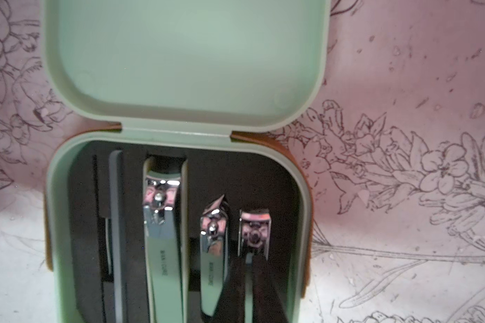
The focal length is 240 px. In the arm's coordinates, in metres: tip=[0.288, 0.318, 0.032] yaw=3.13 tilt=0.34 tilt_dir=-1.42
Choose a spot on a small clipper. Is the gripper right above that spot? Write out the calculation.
Small clipper: pixel (254, 228)
Going straight down, the gripper lands at: (249, 269)
Offset right in the image ≈ 0.002 m
Offset up in the image ≈ 0.014 m
Image right, in the arm's axes = (cos(yaw), sin(yaw)) = (cos(3.13), sin(3.13)) = (-1.000, 0.012)
Image up, in the arm's axes = (-sin(yaw), cos(yaw)) = (-0.012, -1.000)
Move = offset right · image right + offset up · image up = 0.002 · (-1.000, 0.012) + 0.014 · (-0.012, -1.000) = (-0.002, -0.014) m
Target = tip + move = (0.288, 0.318) + (-0.002, -0.014) = (0.286, 0.304) m
Distance to move = √((-0.002)² + (-0.014)²) = 0.014 m
Lined up (within 0.02 m)? 0.014 < 0.02, so yes
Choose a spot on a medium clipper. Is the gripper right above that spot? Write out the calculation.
Medium clipper: pixel (212, 250)
Going straight down, the gripper lands at: (249, 269)
Offset right in the image ≈ -0.016 m
Offset up in the image ≈ 0.003 m
Image right, in the arm's axes = (cos(yaw), sin(yaw)) = (cos(3.13), sin(3.13)) = (-1.000, 0.012)
Image up, in the arm's axes = (-sin(yaw), cos(yaw)) = (-0.012, -1.000)
Move = offset right · image right + offset up · image up = -0.016 · (-1.000, 0.012) + 0.003 · (-0.012, -1.000) = (0.016, -0.003) m
Target = tip + move = (0.288, 0.318) + (0.016, -0.003) = (0.304, 0.315) m
Distance to move = √(0.016² + (-0.003)²) = 0.016 m
Lined up (within 0.02 m)? 0.016 < 0.02, so yes
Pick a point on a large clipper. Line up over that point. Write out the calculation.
Large clipper: pixel (165, 258)
Going straight down, the gripper lands at: (249, 269)
Offset right in the image ≈ -0.037 m
Offset up in the image ≈ 0.000 m
Image right, in the arm's axes = (cos(yaw), sin(yaw)) = (cos(3.13), sin(3.13)) = (-1.000, 0.012)
Image up, in the arm's axes = (-sin(yaw), cos(yaw)) = (-0.012, -1.000)
Move = offset right · image right + offset up · image up = -0.037 · (-1.000, 0.012) + 0.000 · (-0.012, -1.000) = (0.037, 0.000) m
Target = tip + move = (0.288, 0.318) + (0.037, 0.000) = (0.325, 0.318) m
Distance to move = √(0.037² + 0.000²) = 0.037 m
Lined up already (within 0.02 m)? 0.037 ≥ 0.02, so no
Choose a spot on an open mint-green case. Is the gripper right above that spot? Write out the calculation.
Open mint-green case: pixel (61, 223)
Going straight down, the gripper lands at: (249, 269)
Offset right in the image ≈ -0.084 m
Offset up in the image ≈ 0.013 m
Image right, in the arm's axes = (cos(yaw), sin(yaw)) = (cos(3.13), sin(3.13)) = (-1.000, 0.012)
Image up, in the arm's axes = (-sin(yaw), cos(yaw)) = (-0.012, -1.000)
Move = offset right · image right + offset up · image up = -0.084 · (-1.000, 0.012) + 0.013 · (-0.012, -1.000) = (0.084, -0.014) m
Target = tip + move = (0.288, 0.318) + (0.084, -0.014) = (0.372, 0.304) m
Distance to move = √(0.084² + (-0.014)²) = 0.085 m
Lined up (within 0.02 m)? 0.085 ≥ 0.02, so no
